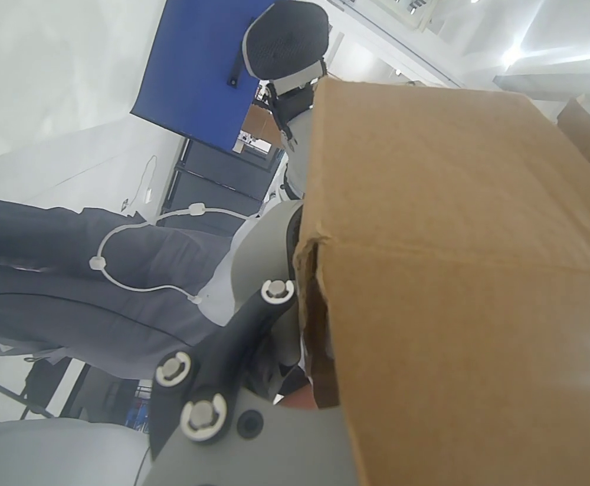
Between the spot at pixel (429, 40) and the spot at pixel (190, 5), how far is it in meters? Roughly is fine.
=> Straight-line distance, the spot at pixel (190, 5) to the spot at pixel (429, 40): 6.2 meters.
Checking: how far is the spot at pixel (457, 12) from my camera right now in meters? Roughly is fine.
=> The distance between the lens and the spot at pixel (457, 12) is 4.8 meters.
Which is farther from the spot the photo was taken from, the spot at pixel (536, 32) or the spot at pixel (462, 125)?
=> Between the spot at pixel (536, 32) and the spot at pixel (462, 125), the object deeper in the scene is the spot at pixel (536, 32).
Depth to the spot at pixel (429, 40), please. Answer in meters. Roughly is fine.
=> In camera coordinates, the spot at pixel (429, 40) has a depth of 4.9 meters.
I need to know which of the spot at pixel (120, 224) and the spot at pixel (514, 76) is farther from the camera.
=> Between the spot at pixel (120, 224) and the spot at pixel (514, 76), the more distant from the lens is the spot at pixel (514, 76).
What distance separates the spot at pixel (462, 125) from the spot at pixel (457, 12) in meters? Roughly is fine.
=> The spot at pixel (462, 125) and the spot at pixel (457, 12) are 7.2 meters apart.
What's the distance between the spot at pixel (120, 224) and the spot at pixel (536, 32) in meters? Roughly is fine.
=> Going straight from the spot at pixel (120, 224) to the spot at pixel (536, 32) covers 5.9 meters.
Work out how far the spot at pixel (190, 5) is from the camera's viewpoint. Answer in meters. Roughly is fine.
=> By my estimate, the spot at pixel (190, 5) is 0.5 meters from the camera.
